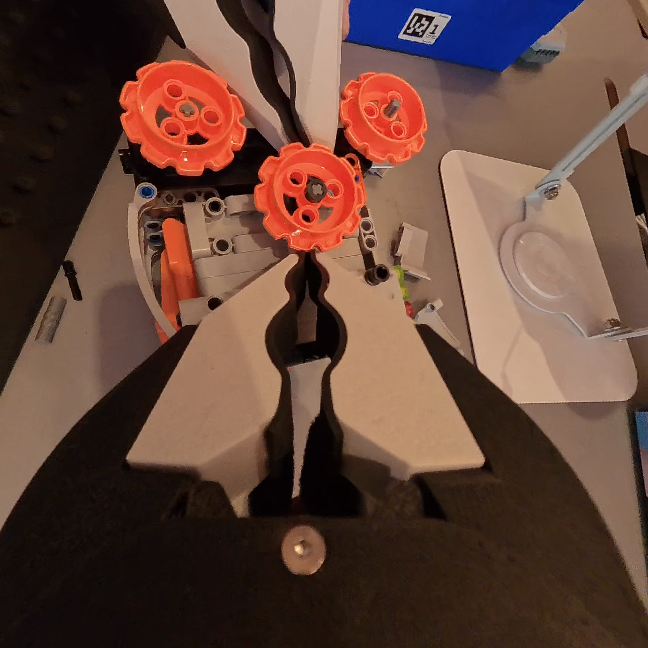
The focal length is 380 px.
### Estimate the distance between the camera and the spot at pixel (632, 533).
29.9 cm

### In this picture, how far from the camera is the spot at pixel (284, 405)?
7.6 cm

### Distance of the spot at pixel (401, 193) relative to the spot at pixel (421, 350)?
25.1 cm

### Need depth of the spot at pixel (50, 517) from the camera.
5.7 cm

